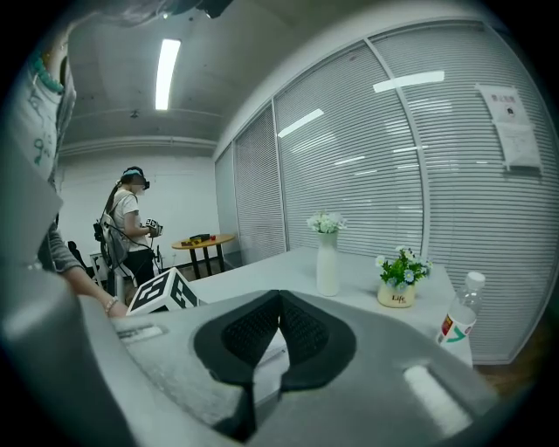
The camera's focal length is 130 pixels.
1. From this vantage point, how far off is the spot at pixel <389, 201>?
The spot at pixel <389, 201> appears at a camera distance of 65.4 centimetres.
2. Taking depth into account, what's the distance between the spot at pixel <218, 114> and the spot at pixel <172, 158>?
In the real scene, the spot at pixel <218, 114> and the spot at pixel <172, 158> are separated by 153.3 centimetres, point to point.
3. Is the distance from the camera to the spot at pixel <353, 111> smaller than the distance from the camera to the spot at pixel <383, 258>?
Nope
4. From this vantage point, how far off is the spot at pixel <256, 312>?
The distance between the lens and the spot at pixel <256, 312> is 7.4 centimetres.
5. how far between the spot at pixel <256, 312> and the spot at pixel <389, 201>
In the real scene, the spot at pixel <256, 312> and the spot at pixel <389, 201> are separated by 90.2 centimetres, point to point.
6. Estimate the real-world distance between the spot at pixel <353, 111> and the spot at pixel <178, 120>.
The spot at pixel <178, 120> lies at a distance from the spot at pixel <353, 111> of about 360.4 centimetres.
